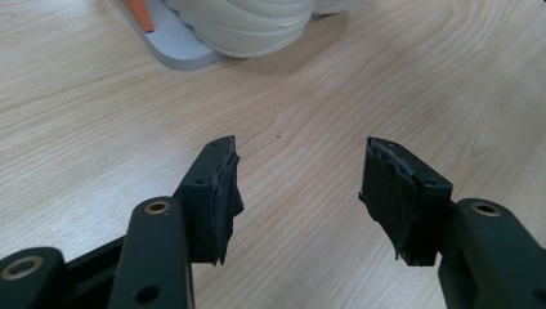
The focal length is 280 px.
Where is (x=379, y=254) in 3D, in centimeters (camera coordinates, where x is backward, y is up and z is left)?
(-18.9, -6.8, -7.3)

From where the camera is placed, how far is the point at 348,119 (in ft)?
0.737

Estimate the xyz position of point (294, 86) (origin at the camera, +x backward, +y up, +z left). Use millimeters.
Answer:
(-221, 53, -18)

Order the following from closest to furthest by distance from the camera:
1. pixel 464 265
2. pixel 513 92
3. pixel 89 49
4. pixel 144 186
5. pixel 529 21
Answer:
pixel 464 265, pixel 144 186, pixel 89 49, pixel 513 92, pixel 529 21

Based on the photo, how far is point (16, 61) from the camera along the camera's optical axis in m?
0.167

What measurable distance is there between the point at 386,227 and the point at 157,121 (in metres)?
0.148

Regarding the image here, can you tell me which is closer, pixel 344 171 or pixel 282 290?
pixel 282 290

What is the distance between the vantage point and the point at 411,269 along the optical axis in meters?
0.192

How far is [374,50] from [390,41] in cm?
2.8

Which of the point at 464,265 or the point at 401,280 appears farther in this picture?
the point at 401,280

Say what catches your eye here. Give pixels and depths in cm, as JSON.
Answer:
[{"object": "orange strip", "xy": [139, 14], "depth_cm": 17.8}]

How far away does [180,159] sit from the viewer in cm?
17.4

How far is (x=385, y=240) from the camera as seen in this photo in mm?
195

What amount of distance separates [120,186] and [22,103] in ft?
0.244

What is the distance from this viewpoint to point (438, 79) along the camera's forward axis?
277mm

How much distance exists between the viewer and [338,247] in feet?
0.599

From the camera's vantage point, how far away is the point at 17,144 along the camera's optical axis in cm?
15.1

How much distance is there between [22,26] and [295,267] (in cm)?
22.9
